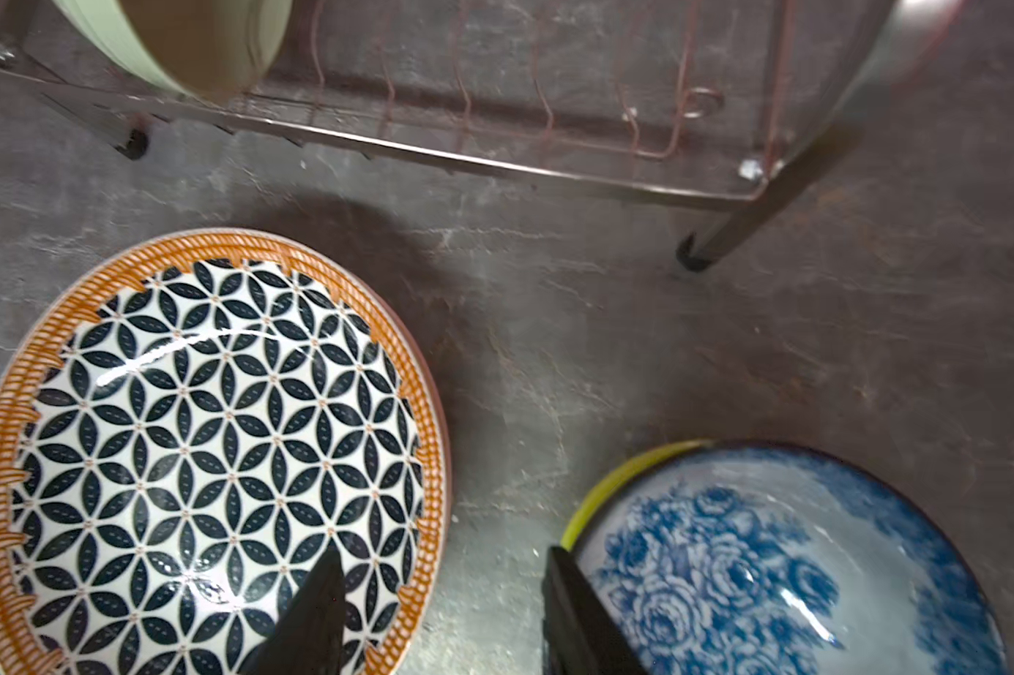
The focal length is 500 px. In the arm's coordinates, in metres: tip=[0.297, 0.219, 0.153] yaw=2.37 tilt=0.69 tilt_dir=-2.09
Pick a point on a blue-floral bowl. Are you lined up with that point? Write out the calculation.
Blue-floral bowl: at (793, 602)
Where the gripper would land, going straight down: (493, 476)
Gap right in the picture ≈ 0.103 m
Gap up in the picture ≈ -0.031 m
Picture right, in the arm's axes = (cos(yaw), sin(yaw)) = (cos(2.37), sin(2.37)) = (-0.717, 0.697)
Picture up, in the arm's axes = (-sin(yaw), cos(yaw)) = (-0.697, -0.717)
Move = gap right * picture right + gap up * picture up = 0.103 * (-0.717, 0.697) + (-0.031) * (-0.697, -0.717) = (-0.052, 0.094) m
Target = tip + move = (0.297, 0.219) + (-0.052, 0.094) = (0.245, 0.313) m
Length of the move = sqrt((-0.052)^2 + 0.094^2) = 0.107 m
Lined up (within 0.02 m)? 0.107 >= 0.02, so no
